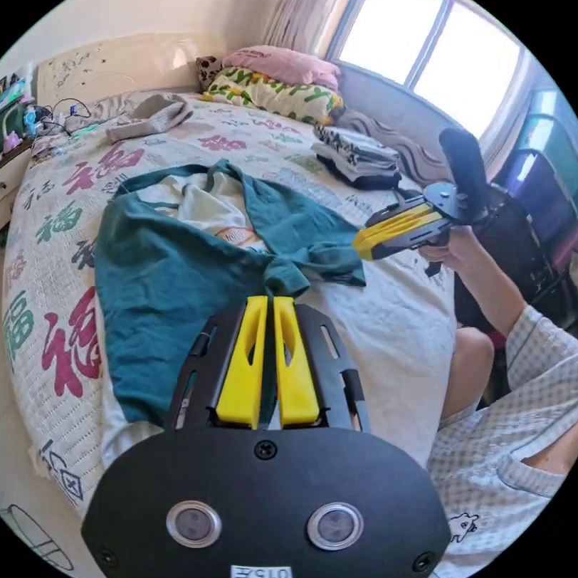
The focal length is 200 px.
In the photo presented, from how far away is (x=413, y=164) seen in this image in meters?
0.946

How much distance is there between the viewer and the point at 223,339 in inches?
3.38

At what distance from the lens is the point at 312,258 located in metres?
0.248

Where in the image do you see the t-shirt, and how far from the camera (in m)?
[176,265], 0.185 m

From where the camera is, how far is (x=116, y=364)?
0.118 meters

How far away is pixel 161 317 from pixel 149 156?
0.402 m

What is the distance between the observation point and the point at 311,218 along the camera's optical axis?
0.296m

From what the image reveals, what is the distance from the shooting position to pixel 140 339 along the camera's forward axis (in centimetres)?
14.0

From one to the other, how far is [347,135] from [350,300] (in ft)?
1.614

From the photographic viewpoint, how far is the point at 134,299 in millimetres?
154

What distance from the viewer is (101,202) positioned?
0.222 m

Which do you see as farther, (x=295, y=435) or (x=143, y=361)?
(x=143, y=361)

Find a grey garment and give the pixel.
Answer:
(147, 115)

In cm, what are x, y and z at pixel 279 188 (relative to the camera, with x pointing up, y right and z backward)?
(17.4, -1.4, -32.1)

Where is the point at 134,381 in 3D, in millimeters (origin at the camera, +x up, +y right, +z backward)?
(-74, -121, -118)

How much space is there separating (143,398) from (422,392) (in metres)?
0.319

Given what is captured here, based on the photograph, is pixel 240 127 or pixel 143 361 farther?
pixel 240 127

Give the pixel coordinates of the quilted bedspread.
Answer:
(55,229)

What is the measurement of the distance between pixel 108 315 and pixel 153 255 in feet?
0.254

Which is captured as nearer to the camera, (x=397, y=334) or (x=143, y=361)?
(x=143, y=361)
